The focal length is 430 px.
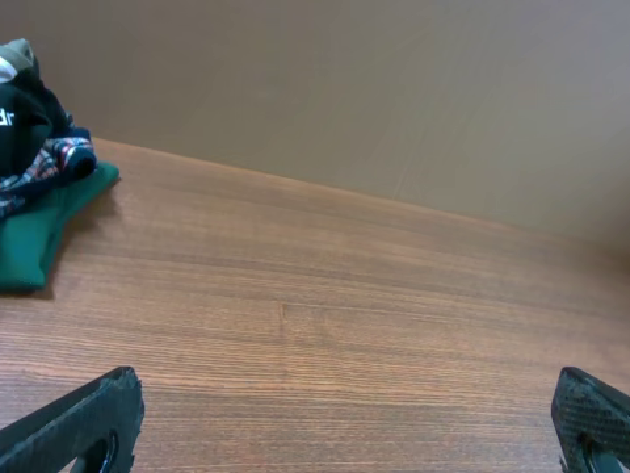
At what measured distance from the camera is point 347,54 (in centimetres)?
54.0

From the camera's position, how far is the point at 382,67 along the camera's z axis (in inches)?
21.71

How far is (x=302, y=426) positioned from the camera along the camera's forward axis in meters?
0.284

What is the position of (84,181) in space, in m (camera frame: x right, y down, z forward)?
(-0.223, -0.053, 0.433)

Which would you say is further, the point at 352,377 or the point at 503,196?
the point at 503,196

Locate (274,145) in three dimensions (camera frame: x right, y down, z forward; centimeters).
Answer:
(-5.4, -12.6, 59.8)

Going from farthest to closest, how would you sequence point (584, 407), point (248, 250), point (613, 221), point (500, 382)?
point (613, 221)
point (248, 250)
point (500, 382)
point (584, 407)

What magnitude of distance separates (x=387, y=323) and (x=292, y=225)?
6.92 inches

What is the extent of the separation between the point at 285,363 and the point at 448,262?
296 mm

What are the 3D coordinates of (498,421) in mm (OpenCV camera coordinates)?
(148, 149, 330)

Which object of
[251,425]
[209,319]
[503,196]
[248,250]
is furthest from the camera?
[503,196]

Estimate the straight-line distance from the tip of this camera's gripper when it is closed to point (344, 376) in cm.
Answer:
24.8

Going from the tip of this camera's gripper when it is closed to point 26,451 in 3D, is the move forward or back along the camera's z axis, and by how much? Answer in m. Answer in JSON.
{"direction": "back", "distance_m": 0.028}

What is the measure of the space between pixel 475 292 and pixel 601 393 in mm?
444

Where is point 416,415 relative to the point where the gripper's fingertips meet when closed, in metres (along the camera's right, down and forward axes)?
(0.070, 0.102, 0.220)

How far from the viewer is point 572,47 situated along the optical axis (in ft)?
1.829

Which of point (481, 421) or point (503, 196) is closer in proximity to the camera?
point (481, 421)

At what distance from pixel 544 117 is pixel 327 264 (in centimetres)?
41.9

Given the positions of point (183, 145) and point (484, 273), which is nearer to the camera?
point (484, 273)

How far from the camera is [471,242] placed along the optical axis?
2.001 ft

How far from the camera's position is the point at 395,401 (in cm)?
32.3

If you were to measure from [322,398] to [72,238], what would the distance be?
25.7 cm

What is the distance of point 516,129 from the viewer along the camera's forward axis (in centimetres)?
61.8

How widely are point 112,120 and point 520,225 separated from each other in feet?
2.126

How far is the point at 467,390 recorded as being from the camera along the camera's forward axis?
352 millimetres

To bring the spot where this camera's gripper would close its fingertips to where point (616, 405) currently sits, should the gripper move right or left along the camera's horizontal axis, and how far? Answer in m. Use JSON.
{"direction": "right", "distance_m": 0.046}

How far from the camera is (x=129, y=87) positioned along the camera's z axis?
54.0cm
